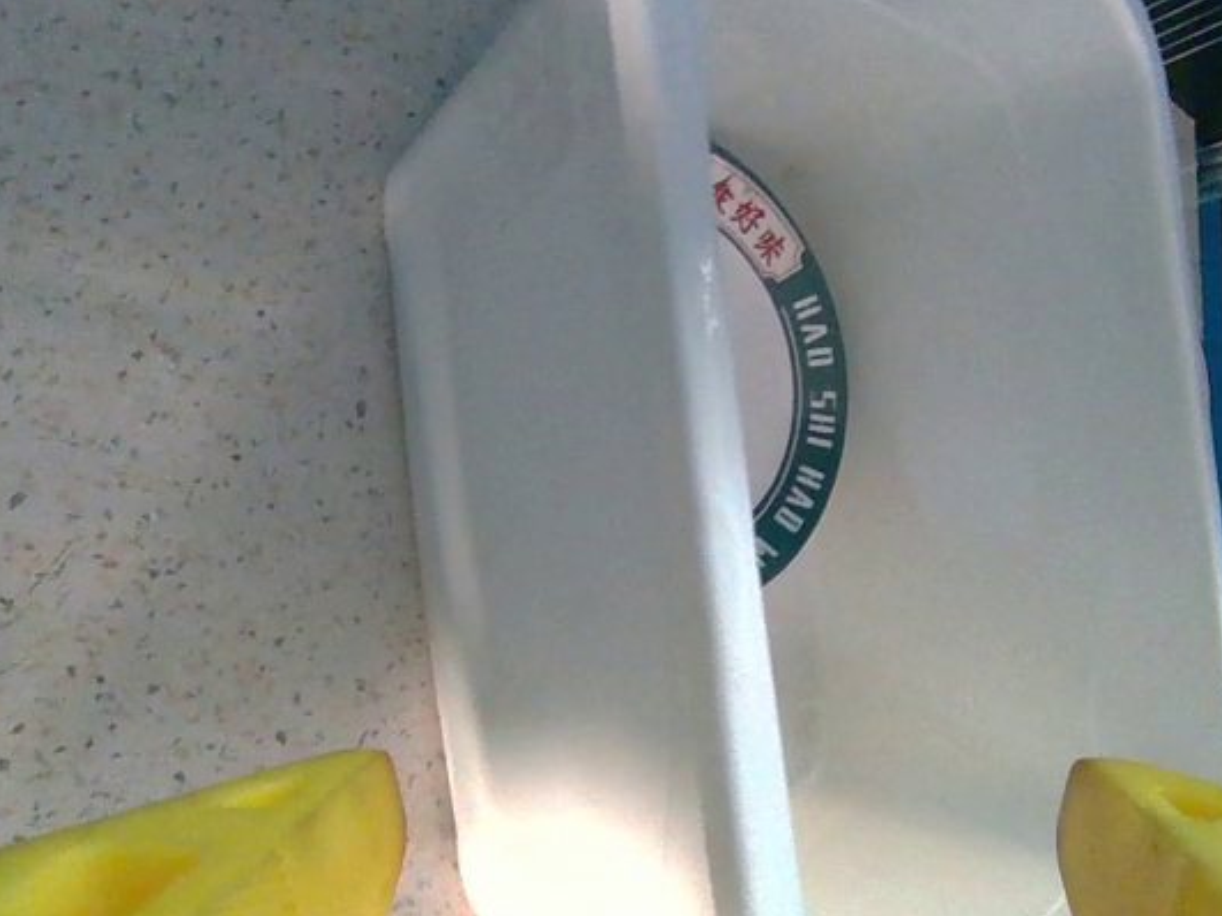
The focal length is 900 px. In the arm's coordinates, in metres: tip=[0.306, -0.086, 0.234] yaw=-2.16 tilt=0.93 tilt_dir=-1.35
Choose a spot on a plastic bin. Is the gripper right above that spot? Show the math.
Plastic bin: pixel (749, 804)
Spot straight below the gripper: (206, 676)
Gap right in the image ≈ 0.046 m
Gap up in the image ≈ -0.014 m
Image right, in the arm's axes = (cos(yaw), sin(yaw)) = (cos(-2.16), sin(-2.16)) = (-0.556, -0.831)
Image up, in the arm's axes = (-sin(yaw), cos(yaw)) = (0.831, -0.556)
Move = gap right · image right + gap up · image up = 0.046 · (-0.556, -0.831) + (-0.014) · (0.831, -0.556) = (-0.037, -0.030) m
New position = tip + move = (0.306, -0.086) + (-0.037, -0.030) = (0.269, -0.116) m
Length of the move = √((-0.037)² + (-0.030)²) = 0.048 m
Lined up (within 0.02 m)? 0.048 ≥ 0.02, so no
